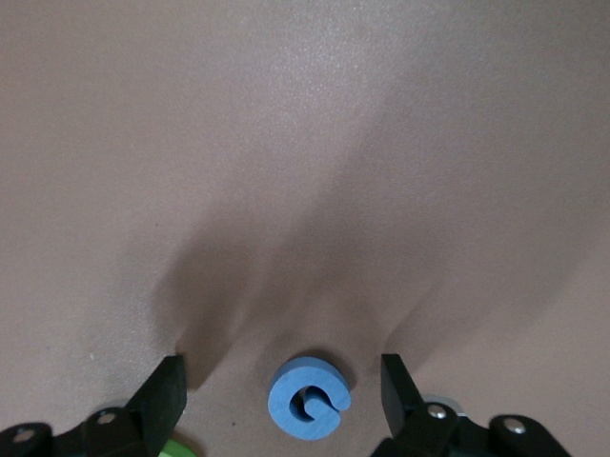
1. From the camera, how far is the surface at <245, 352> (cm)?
~15.2 centimetres.
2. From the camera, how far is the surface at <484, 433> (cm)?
~10.2 centimetres.
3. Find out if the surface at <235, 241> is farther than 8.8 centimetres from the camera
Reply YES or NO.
YES.
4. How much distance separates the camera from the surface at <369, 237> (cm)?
~14.5 centimetres.
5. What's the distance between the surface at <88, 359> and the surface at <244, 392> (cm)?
~6.6 centimetres.
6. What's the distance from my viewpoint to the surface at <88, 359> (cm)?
~15.2 centimetres.
